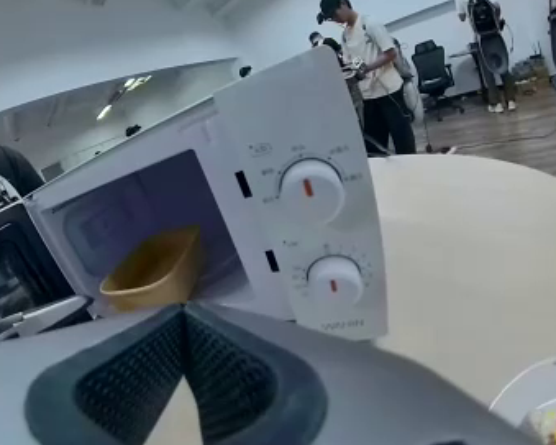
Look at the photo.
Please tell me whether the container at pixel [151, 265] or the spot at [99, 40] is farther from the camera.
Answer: It's the spot at [99, 40].
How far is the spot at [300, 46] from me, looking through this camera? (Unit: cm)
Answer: Roughly 368.7 cm from the viewpoint.
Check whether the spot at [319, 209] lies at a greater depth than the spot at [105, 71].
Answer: No.
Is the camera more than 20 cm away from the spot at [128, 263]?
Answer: Yes.
